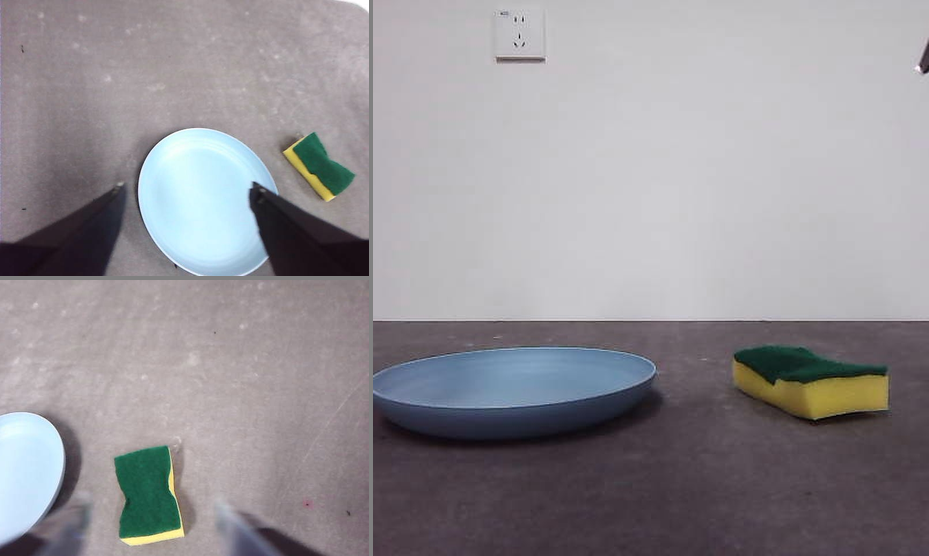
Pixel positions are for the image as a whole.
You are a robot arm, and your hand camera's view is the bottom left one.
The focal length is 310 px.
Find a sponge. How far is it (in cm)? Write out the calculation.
Position in the image: (148, 493)
Opposite edges: (137, 450), (153, 542)
Span in the image = sqrt((153 - 137)^2 + (542 - 450)^2) = 93 px
True span: about 10.7 cm
Depth = focal length * true span / span in the image = 310 * 10.7 / 93 = 35.7 cm
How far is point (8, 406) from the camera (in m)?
0.51
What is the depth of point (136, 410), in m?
0.44
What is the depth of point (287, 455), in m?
0.35
